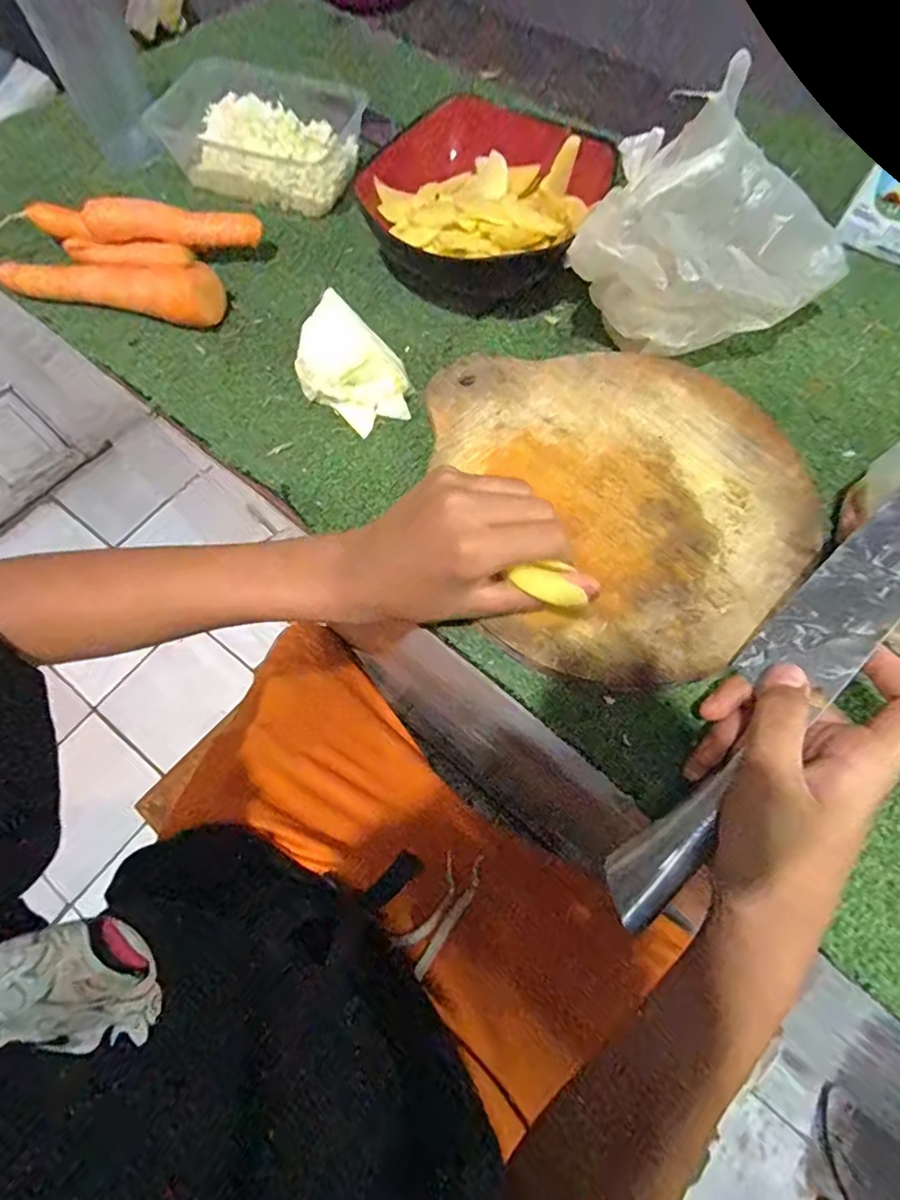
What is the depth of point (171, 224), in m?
0.430
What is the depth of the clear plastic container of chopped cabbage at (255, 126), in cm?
49.6
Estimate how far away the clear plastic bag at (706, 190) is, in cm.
33.6
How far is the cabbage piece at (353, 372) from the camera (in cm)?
38.8
